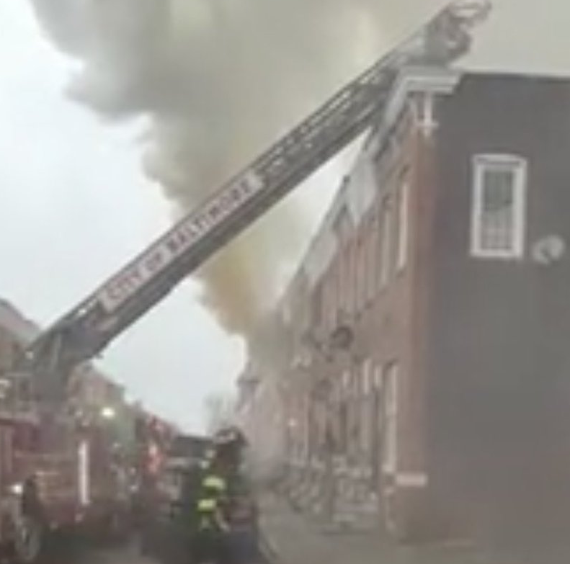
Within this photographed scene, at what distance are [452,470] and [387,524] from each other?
122 centimetres

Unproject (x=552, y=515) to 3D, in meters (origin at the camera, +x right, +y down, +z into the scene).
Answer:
(3.23, 2.82, 23.68)

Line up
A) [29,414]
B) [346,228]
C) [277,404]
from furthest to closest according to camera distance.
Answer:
[277,404], [346,228], [29,414]

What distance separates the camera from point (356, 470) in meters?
28.0

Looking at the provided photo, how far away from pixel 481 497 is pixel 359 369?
5.44 m

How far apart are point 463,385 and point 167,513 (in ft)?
26.1

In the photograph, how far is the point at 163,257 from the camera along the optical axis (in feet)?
74.6

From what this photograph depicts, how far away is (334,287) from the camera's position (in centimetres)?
3263

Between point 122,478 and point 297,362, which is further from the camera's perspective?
point 297,362

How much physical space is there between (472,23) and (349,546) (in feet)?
20.6

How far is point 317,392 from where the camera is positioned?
32.4 metres

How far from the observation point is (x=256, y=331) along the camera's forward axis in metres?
33.0

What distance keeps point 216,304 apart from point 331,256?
9.51ft

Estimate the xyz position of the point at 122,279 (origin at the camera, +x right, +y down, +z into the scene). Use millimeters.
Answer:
(-1878, -33, 22566)

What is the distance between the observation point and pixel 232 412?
3394 centimetres

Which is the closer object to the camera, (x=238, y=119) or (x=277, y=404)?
(x=238, y=119)

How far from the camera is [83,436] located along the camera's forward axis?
2034 centimetres

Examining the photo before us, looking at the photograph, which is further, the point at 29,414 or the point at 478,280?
the point at 478,280

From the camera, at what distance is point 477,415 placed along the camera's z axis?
24.1 metres

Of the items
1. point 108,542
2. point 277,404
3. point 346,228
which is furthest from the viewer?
point 277,404

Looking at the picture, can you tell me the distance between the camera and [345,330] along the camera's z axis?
30058 mm

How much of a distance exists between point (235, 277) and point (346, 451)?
10.2 feet

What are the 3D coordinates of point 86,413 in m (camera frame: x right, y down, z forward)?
(-2.17, 1.44, 21.48)
